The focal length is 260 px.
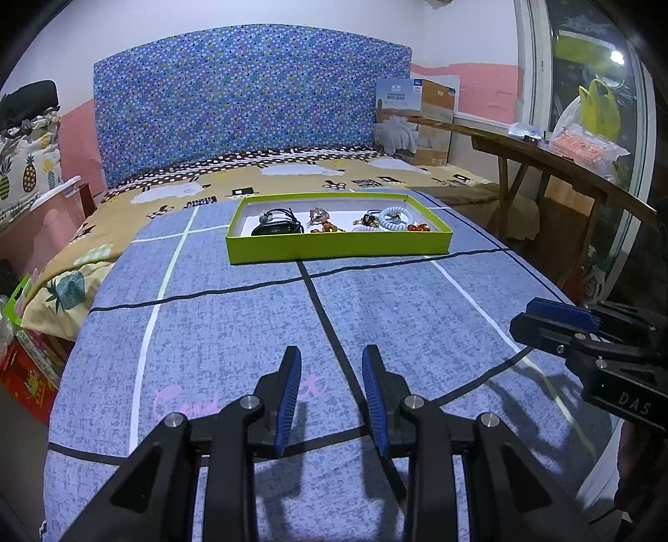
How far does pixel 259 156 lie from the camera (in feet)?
4.037

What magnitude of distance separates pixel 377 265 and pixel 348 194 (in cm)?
17.8

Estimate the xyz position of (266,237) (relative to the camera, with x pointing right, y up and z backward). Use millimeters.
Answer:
(-68, 52, -264)

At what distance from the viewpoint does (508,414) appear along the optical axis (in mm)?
134

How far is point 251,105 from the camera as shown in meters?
1.096

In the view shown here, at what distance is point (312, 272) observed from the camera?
0.270 meters

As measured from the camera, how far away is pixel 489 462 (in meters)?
0.047

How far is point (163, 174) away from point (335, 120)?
1025mm

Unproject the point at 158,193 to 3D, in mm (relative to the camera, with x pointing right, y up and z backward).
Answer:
(-666, 361, -783)

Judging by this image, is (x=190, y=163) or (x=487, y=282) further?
(x=190, y=163)

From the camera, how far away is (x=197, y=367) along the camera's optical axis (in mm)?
166

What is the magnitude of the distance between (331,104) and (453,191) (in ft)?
3.207

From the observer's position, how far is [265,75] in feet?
3.314

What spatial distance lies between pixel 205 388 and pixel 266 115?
1464mm

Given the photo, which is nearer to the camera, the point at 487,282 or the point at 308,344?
the point at 308,344

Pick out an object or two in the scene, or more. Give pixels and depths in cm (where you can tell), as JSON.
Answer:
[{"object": "black watch band", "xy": [275, 227]}, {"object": "light blue coil ring", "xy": [397, 219]}, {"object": "wooden bench", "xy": [563, 163]}, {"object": "shallow lime-green box", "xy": [338, 247], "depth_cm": 28.7}, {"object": "cardboard box", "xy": [417, 121], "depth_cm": 60.1}, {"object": "blue patterned headboard", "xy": [234, 109], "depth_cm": 107.1}]

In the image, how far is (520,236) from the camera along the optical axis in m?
0.919

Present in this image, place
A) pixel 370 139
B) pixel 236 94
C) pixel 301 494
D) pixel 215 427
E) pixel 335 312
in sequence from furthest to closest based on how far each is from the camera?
1. pixel 370 139
2. pixel 236 94
3. pixel 335 312
4. pixel 301 494
5. pixel 215 427
